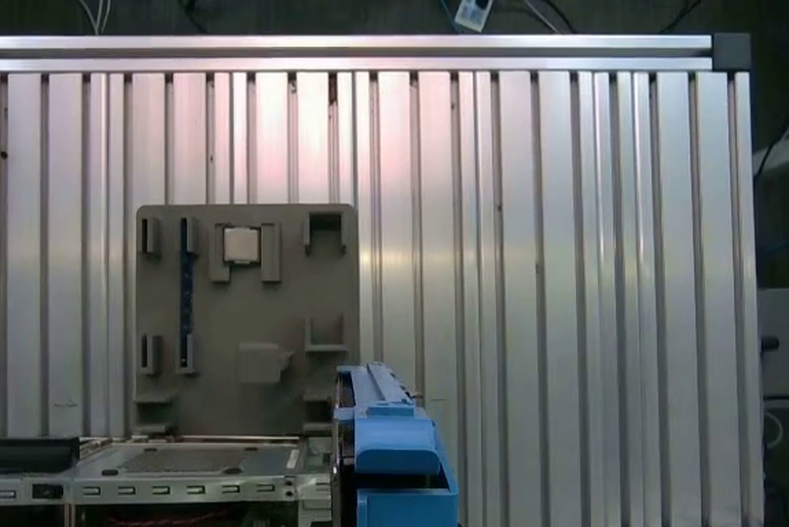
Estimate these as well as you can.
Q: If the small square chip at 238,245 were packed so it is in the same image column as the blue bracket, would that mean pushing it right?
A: yes
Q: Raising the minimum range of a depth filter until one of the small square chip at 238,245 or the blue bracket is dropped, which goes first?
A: the blue bracket
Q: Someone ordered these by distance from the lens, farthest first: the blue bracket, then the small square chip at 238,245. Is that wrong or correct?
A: wrong
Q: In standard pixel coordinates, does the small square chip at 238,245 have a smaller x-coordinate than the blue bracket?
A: yes
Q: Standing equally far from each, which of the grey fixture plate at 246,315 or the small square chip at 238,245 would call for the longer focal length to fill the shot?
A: the small square chip
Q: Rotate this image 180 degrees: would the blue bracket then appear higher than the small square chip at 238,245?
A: yes
